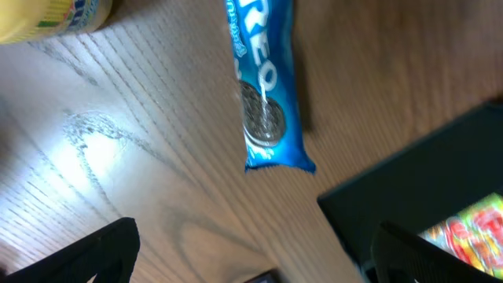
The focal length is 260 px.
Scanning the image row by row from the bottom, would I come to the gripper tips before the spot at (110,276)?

No.

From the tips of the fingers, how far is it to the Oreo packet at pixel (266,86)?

The Oreo packet at pixel (266,86) is 85 millimetres away.

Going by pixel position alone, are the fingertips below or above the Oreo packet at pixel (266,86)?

The fingertips appear below the Oreo packet at pixel (266,86) in the image.

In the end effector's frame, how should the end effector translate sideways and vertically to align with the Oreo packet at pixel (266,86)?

The alignment correction needed for the Oreo packet at pixel (266,86) in gripper coordinates is 8 millimetres right and 36 millimetres up.

